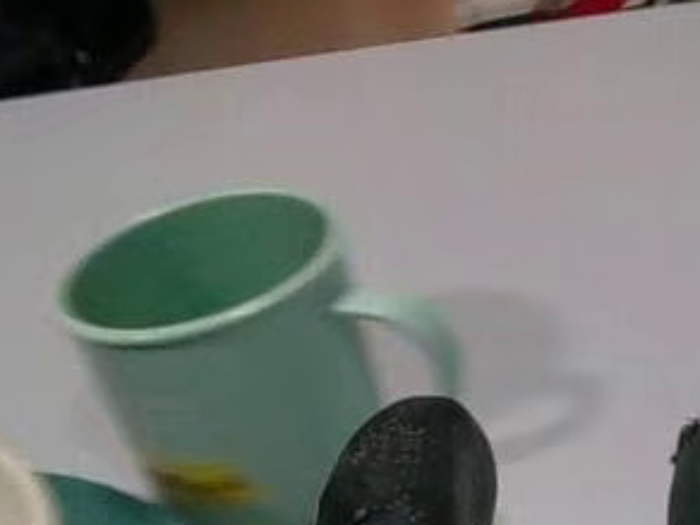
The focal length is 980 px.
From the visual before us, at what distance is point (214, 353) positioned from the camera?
0.838ft

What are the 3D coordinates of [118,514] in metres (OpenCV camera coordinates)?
(-0.063, 0.070, 0.274)

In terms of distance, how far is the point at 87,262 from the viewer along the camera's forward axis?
29.9 centimetres

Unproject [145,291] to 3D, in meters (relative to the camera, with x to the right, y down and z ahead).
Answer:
(-0.061, 0.010, 0.311)

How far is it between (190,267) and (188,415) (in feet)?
0.227

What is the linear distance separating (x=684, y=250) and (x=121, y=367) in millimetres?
228

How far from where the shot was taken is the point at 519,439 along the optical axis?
305mm

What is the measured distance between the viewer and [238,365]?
260mm

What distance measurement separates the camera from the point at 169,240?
12.51 inches

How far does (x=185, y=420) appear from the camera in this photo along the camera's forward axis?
0.263 meters

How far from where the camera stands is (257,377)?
26.4 cm

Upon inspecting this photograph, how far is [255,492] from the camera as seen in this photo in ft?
0.913

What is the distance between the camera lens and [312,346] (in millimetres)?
272

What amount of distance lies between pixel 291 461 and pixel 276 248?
0.238 ft

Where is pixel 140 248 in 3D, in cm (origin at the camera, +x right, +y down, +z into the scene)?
(-6.3, -0.4, 31.3)
